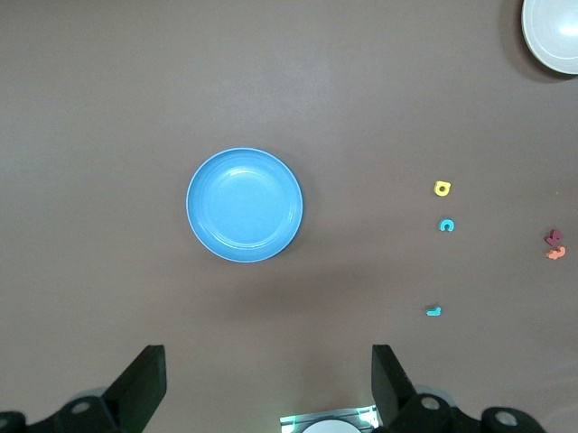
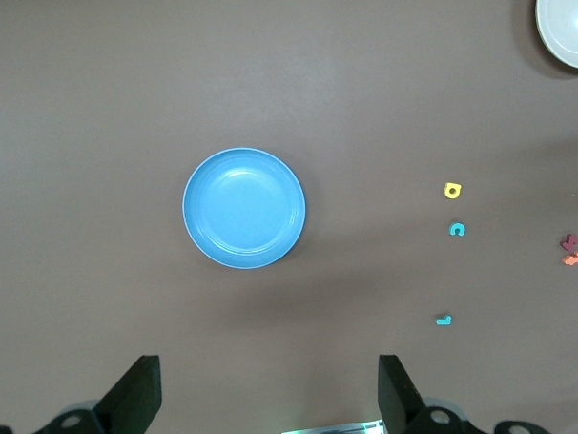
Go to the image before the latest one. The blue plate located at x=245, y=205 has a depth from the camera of 61.2cm.
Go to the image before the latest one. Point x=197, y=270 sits 64.0cm from the camera.
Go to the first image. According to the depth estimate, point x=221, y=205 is 61.2cm from the camera.
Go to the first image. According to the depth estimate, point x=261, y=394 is 68.9cm from the camera.
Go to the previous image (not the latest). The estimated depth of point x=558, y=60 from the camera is 56.6cm.
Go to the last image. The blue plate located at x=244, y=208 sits 61.5cm from the camera.
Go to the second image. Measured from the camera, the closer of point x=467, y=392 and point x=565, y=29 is point x=565, y=29.
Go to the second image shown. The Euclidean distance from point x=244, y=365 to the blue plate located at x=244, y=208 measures 29.1cm.
